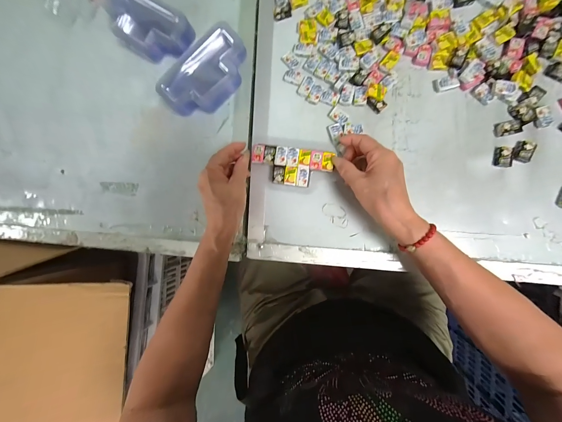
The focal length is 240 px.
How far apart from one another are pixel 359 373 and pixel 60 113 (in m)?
0.622

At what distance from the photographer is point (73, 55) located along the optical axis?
43.0cm

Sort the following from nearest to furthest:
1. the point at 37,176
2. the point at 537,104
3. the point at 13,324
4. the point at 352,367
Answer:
the point at 352,367 < the point at 537,104 < the point at 13,324 < the point at 37,176

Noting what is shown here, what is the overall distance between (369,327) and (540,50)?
0.458m

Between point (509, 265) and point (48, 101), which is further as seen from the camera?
point (48, 101)

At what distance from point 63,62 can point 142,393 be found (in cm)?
54.8

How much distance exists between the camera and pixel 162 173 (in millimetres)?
397

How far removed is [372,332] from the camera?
40.0cm

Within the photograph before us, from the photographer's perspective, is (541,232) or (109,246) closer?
(541,232)

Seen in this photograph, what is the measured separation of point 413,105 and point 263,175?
23.6cm

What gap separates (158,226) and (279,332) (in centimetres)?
27.3

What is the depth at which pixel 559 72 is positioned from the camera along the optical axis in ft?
1.022

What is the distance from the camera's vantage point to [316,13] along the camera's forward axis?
0.352 m

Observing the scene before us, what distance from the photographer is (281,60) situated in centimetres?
36.2

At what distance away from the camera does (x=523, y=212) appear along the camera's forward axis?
322 millimetres

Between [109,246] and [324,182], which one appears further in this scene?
[109,246]

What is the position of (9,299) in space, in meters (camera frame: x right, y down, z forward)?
(-0.382, 0.124, 0.338)

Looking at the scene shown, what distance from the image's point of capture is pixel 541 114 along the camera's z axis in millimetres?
312

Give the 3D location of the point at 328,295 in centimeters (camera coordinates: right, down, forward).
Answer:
(8.8, 15.7, 44.4)

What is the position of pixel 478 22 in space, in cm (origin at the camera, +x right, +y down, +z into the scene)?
(26.8, -25.5, 32.6)

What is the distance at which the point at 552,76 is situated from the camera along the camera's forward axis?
31.5cm

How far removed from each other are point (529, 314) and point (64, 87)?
2.374 feet

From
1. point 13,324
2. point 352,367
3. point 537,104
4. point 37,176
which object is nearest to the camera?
point 352,367
